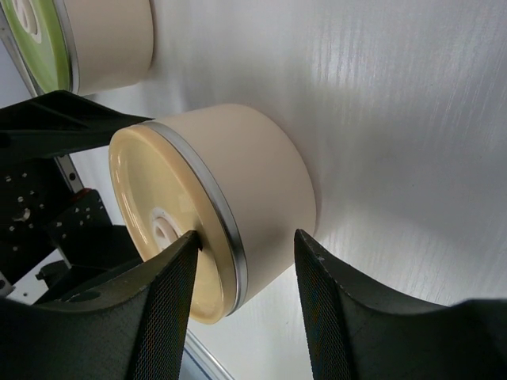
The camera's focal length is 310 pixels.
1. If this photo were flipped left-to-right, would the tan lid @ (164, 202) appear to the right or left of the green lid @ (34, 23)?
Left.
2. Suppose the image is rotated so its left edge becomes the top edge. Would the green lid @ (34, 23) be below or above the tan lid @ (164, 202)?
Above.
